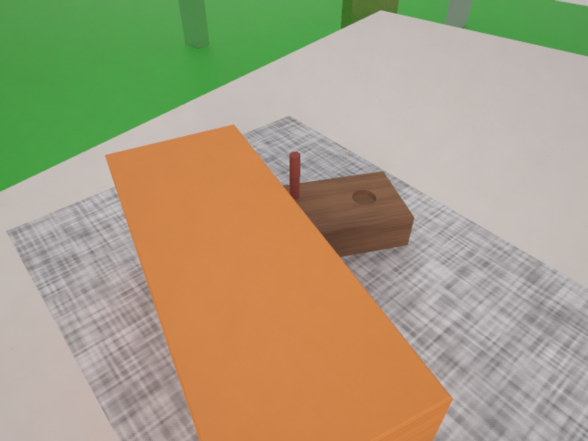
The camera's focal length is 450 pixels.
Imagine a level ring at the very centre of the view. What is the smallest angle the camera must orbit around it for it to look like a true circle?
Approx. 48°.
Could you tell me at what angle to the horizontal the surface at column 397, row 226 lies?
Approx. 90°.
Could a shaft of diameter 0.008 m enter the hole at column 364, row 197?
Yes.
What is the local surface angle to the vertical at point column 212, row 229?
Approx. 90°.
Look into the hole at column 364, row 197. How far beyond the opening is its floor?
Approx. 0.004 m.
